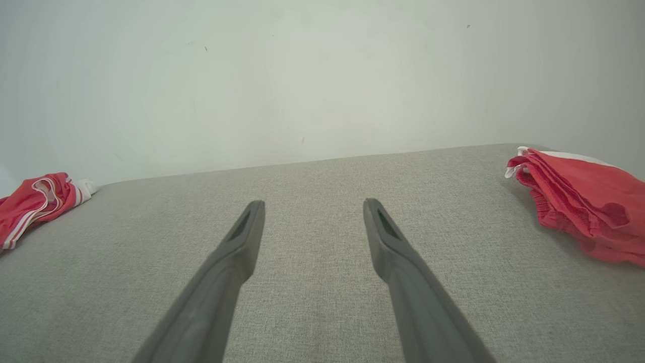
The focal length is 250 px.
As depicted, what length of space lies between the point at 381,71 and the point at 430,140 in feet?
0.655

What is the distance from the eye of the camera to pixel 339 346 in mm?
180

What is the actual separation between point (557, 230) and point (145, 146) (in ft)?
2.955

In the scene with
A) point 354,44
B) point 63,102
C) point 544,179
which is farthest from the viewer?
point 63,102

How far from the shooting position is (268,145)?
0.656 metres

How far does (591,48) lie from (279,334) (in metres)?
0.752

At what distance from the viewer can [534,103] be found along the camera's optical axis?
52.1cm

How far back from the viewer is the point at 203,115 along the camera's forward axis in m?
0.636

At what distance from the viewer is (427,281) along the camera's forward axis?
6.9 cm

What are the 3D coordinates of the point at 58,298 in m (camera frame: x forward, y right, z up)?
(0.257, -0.295, -0.111)

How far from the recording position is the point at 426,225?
0.864 feet

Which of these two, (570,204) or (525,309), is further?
(570,204)

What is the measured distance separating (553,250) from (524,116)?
46.9cm

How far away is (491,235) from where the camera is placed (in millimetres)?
239

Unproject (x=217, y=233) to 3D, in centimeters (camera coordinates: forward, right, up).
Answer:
(30.3, -13.0, -4.2)

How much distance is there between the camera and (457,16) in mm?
468

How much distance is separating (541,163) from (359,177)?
21.7 cm

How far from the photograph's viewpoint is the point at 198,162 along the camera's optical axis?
2.315 feet

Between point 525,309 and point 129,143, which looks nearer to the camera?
point 525,309

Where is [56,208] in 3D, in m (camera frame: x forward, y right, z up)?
(0.448, -0.513, -0.018)

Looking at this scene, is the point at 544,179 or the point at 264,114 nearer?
the point at 544,179

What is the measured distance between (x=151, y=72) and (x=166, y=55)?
63 mm

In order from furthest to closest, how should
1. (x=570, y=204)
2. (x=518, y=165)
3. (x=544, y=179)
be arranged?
(x=518, y=165) → (x=544, y=179) → (x=570, y=204)
